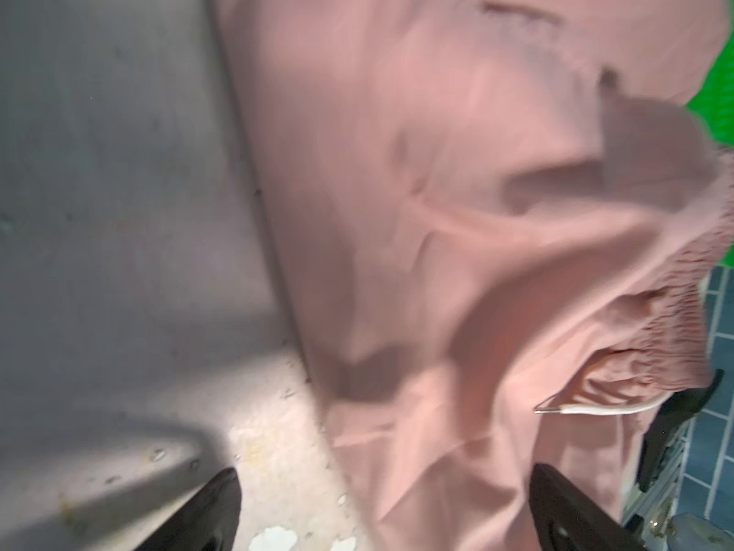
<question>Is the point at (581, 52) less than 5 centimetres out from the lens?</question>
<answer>Nope.</answer>
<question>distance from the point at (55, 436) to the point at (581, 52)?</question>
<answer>213 millimetres.</answer>
